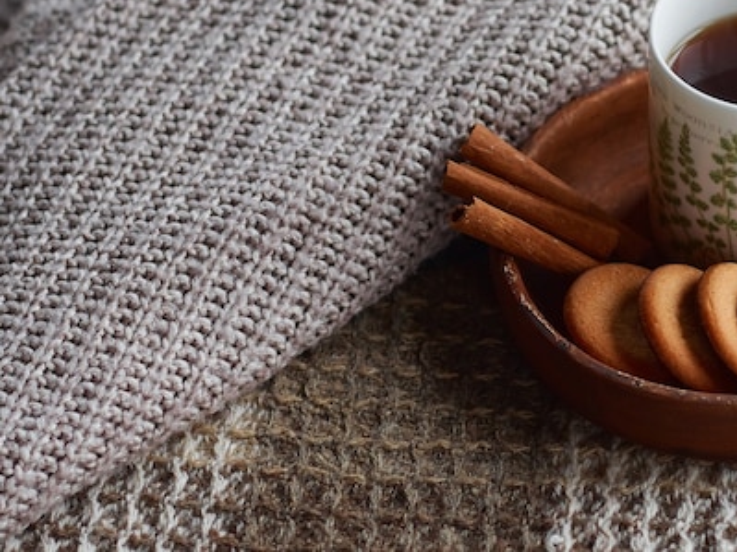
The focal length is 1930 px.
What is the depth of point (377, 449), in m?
0.663
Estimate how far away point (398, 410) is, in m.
0.674
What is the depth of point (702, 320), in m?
0.621
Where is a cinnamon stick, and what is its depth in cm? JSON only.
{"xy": [547, 187], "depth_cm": 67.9}
